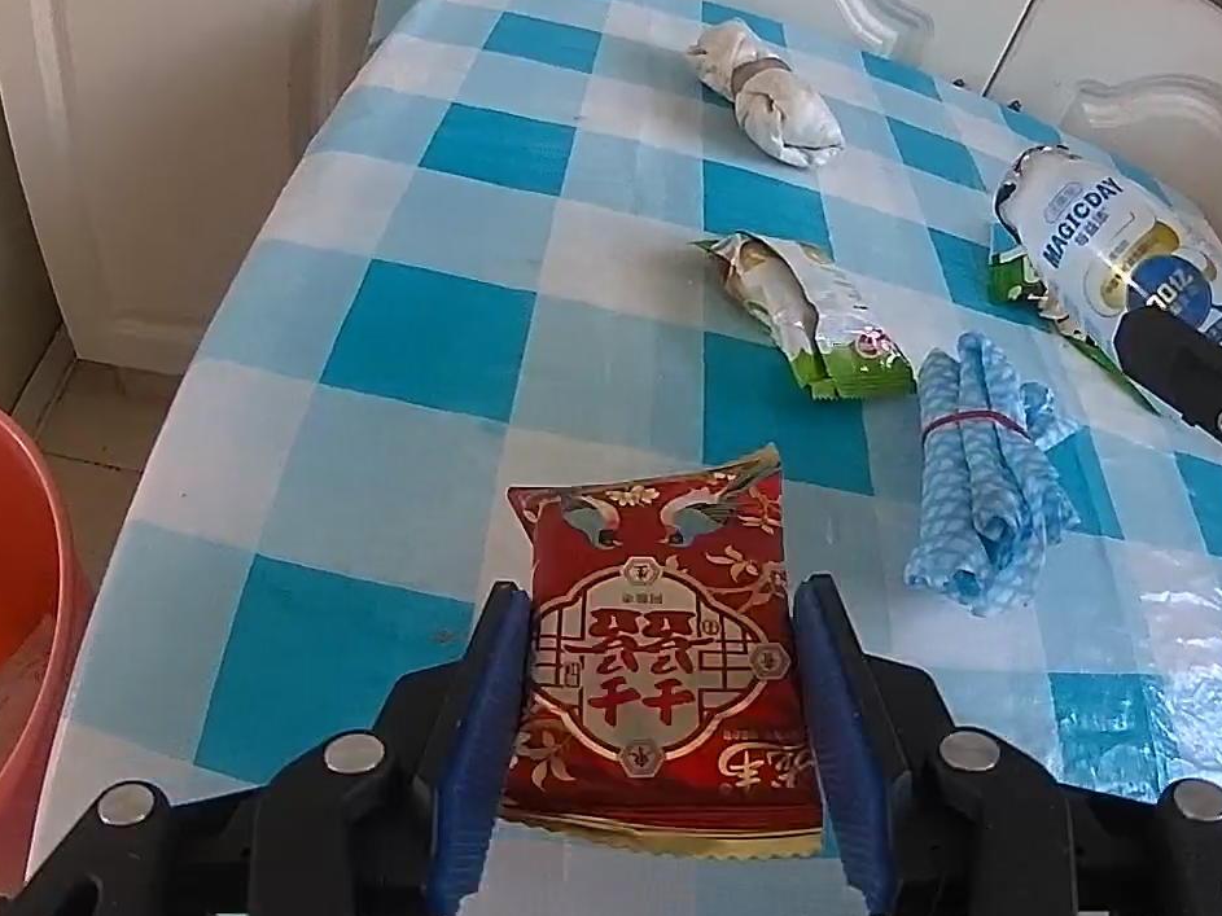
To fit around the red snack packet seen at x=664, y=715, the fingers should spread 4 centimeters.
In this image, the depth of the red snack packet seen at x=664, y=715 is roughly 11 centimeters.
